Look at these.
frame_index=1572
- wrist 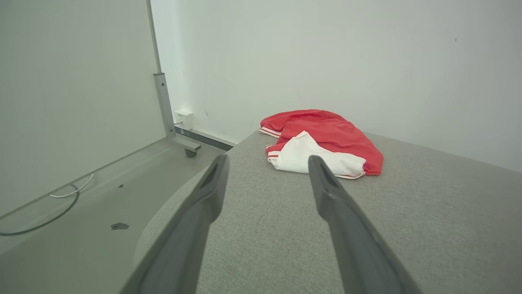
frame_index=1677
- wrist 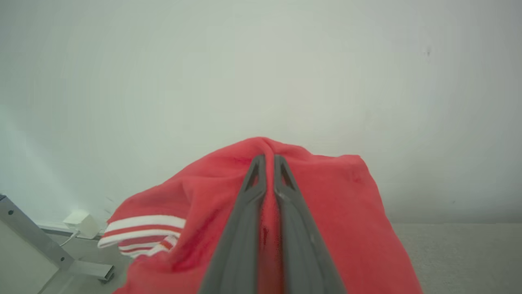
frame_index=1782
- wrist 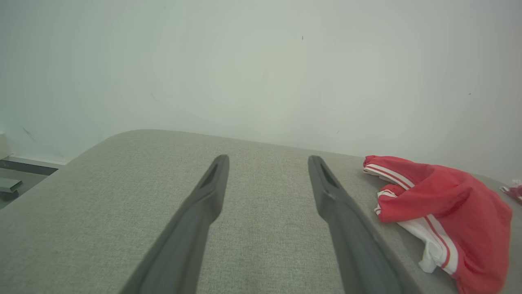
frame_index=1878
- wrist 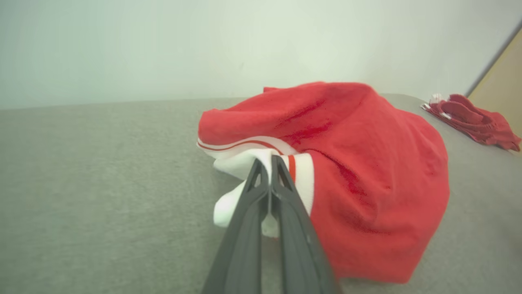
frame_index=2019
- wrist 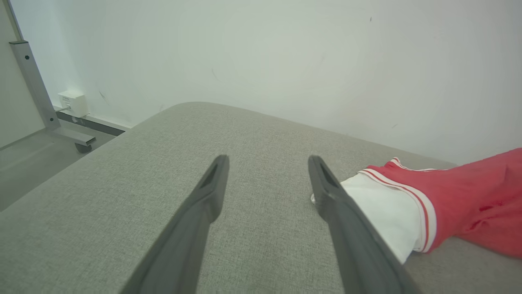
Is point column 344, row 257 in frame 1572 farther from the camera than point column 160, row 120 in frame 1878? no
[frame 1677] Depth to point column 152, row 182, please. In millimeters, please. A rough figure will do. about 544 mm
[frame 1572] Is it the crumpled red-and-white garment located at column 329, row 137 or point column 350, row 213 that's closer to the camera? point column 350, row 213
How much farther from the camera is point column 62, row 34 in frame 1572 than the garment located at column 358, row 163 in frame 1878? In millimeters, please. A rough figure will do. 413 mm
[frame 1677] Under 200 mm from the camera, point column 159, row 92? no
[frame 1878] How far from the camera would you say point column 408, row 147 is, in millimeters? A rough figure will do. about 141 mm
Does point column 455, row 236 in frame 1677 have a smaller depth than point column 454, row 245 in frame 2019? no
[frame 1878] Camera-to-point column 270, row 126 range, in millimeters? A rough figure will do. about 136 mm
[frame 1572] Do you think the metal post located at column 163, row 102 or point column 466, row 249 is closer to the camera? point column 466, row 249
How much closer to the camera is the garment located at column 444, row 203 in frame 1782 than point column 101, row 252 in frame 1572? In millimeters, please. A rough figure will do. 305 mm
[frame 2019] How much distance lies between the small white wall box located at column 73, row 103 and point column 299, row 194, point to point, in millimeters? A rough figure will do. about 979 mm
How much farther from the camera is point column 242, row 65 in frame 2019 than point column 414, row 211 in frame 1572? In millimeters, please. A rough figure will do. 329 mm
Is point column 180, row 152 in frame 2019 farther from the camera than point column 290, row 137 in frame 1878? yes
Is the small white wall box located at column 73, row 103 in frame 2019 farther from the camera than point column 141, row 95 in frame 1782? yes
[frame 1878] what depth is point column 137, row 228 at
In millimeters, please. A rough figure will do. about 132 mm
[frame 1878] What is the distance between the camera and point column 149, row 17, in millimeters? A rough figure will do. about 353 mm
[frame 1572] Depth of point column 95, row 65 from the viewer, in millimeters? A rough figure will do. about 628 mm
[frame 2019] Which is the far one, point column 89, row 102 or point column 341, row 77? point column 89, row 102
